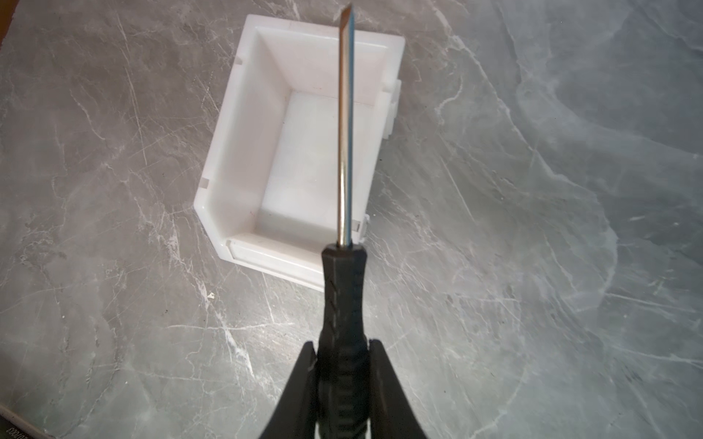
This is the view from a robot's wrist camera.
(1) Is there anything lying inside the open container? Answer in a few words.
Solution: No, it's empty.
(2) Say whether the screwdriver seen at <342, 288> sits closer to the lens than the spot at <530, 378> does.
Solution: yes
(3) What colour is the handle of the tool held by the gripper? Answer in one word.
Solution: Black
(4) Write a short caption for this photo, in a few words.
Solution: Gripper holding a screwdriver over a bin
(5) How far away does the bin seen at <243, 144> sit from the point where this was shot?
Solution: 8.2 in
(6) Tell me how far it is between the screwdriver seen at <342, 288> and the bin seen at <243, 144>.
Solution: 6.8 in
